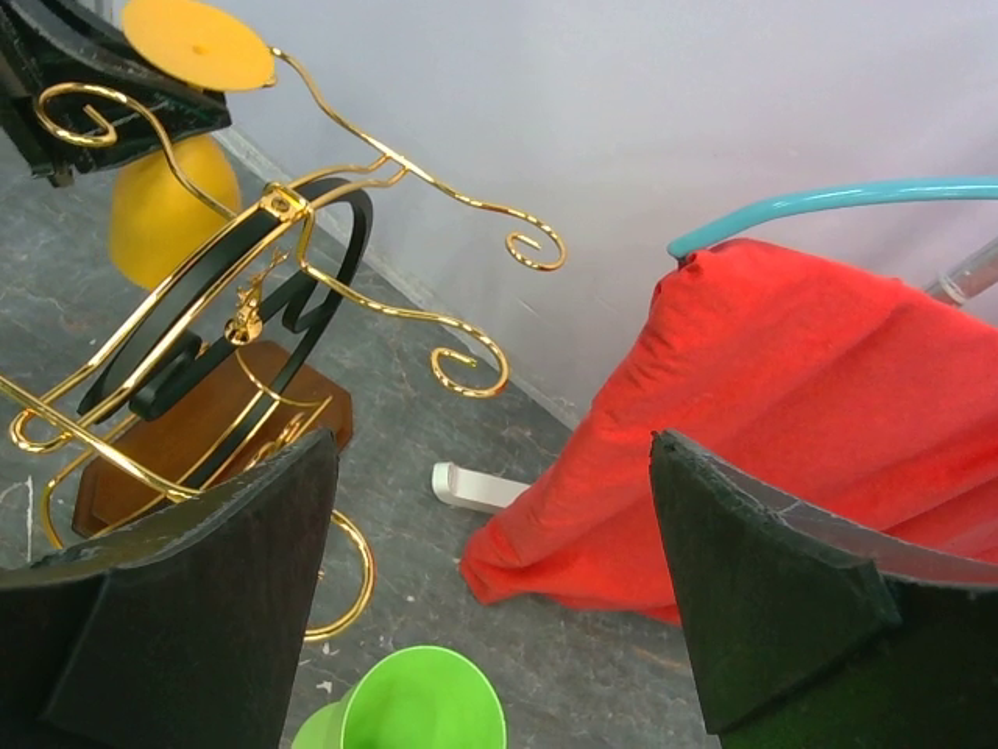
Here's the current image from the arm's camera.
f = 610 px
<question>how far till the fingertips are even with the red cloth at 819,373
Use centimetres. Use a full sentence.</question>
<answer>Only counting the approach direction, the red cloth at 819,373 is forward of the fingertip plane by 11.8cm.</answer>
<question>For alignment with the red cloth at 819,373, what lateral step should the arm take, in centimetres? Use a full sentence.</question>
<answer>The horizontal offset in the image from the tool tip to the red cloth at 819,373 is 17.0cm to the right.</answer>
